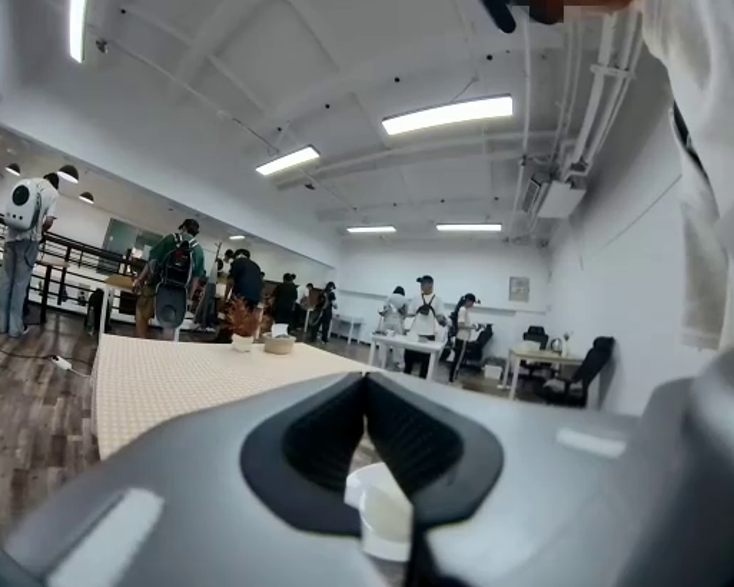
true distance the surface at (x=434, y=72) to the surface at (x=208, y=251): 583 cm
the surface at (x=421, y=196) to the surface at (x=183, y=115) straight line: 487 cm
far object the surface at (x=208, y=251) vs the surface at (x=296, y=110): the surface at (x=208, y=251)
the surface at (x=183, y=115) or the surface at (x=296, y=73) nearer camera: the surface at (x=296, y=73)
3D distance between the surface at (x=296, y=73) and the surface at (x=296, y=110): 65 cm
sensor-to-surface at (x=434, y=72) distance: 168 cm
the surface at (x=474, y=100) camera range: 130 cm
